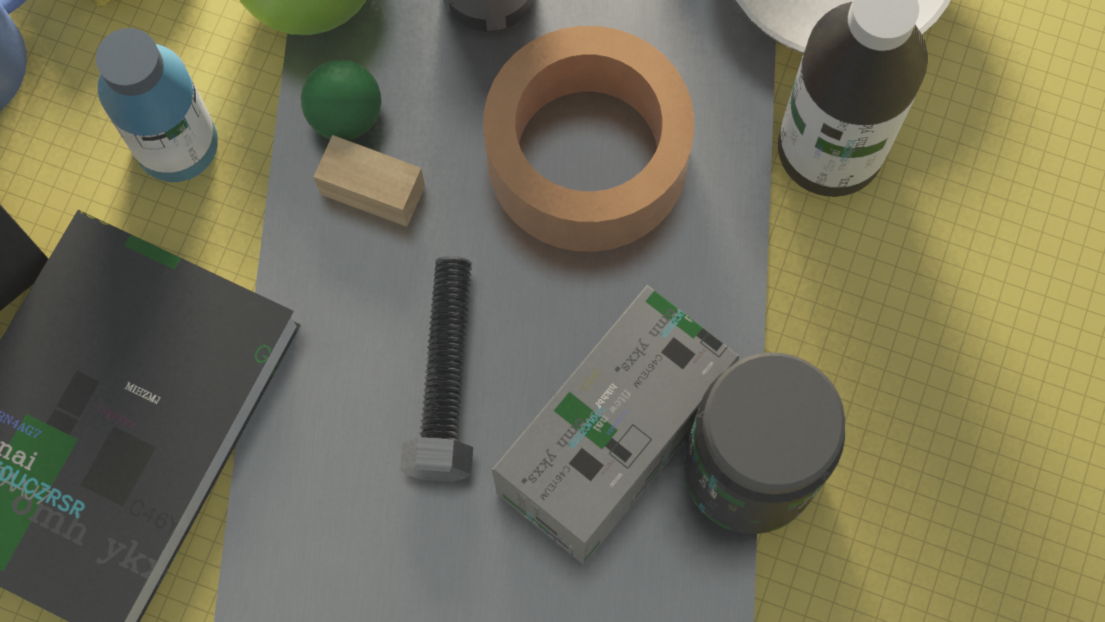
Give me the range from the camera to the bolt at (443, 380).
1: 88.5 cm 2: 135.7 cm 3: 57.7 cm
1
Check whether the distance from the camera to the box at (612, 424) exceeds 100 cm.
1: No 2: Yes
1
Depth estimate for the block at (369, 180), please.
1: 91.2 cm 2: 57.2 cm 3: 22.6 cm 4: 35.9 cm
1
